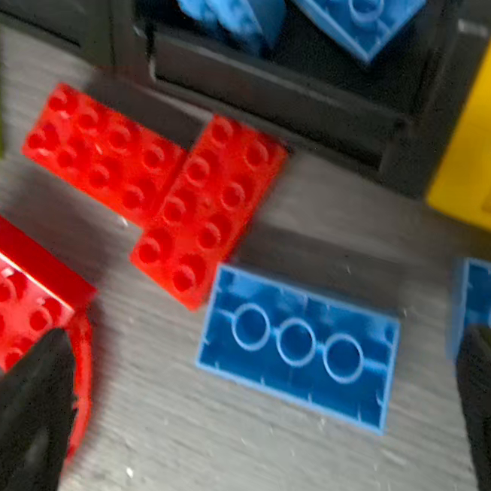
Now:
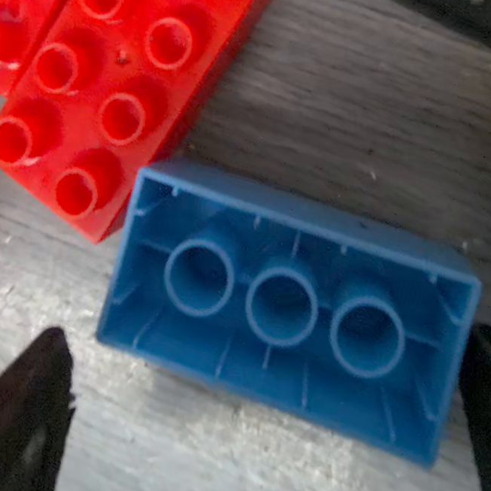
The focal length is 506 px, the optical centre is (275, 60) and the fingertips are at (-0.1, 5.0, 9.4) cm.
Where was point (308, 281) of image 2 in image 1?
[310, 327]
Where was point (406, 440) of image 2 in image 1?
[366, 418]
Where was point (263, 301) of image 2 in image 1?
[286, 340]
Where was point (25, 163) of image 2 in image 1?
[155, 264]
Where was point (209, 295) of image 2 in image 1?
[256, 338]
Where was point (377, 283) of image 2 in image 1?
[346, 326]
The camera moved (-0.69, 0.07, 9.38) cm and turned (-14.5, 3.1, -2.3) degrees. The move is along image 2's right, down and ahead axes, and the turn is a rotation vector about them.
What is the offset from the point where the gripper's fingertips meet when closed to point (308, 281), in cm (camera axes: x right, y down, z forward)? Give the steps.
Match in image 1: (310, 327)
Lens distortion: small, but non-square pixels can throw off triangulation
Depth by eye ≈ 9.2 cm
Right of the camera ≈ 0.6 cm
Down from the camera ≈ 3.8 cm
From the fingertips = (right, down, depth) - fingertips = (0.6, 3.8, 9.2) - (-0.1, 5.0, 9.4) = (0.7, -1.2, -0.2) cm
Between the fingers? maybe
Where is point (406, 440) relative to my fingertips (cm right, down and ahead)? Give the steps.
Match in image 1: (366, 418)
Lens distortion: small
Without the rotation = (366, 418) rotated by (14.5, -3.1, 2.3) degrees = (318, 253)
Parallax in y = 253 - 440 = -187 px
Pixels from centre = 253 - 60 = 193 px
Depth = (focal length · move down - pixels from centre · move ahead) / parallax = (506 · 0.07 - 193 · 9.38) / (-187) = (35.42 - 1810.34) / (-187) = -1774.92 / (-187) = 9.5 cm
Right of the camera ≈ 2.5 cm
Down from the camera ≈ 6.7 cm
From the fingertips = (right, down, depth) - fingertips = (2.5, 6.7, 9.5) - (-0.1, 5.0, 9.4) = (2.6, 1.7, 0.1) cm
Between the fingers? maybe
